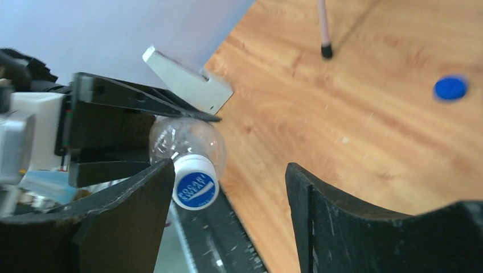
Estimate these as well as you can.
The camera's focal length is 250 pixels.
Is the target, the blue cap at (x=451, y=85), left or right of where the fingers are? Format: JSON -> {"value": "right"}
From the wrist camera, does the bottle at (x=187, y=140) show up left or right of the gripper? Format: JSON -> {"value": "left"}
Along the line the hand is pointing, how far ahead of the fingertips does the bottle lie in centimeters? Format: JSON -> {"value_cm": 3.4}
How far does the hand have to reach forward to get level with the blue cap at (x=451, y=85) in centimeters? Format: JSON -> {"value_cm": 14.7}
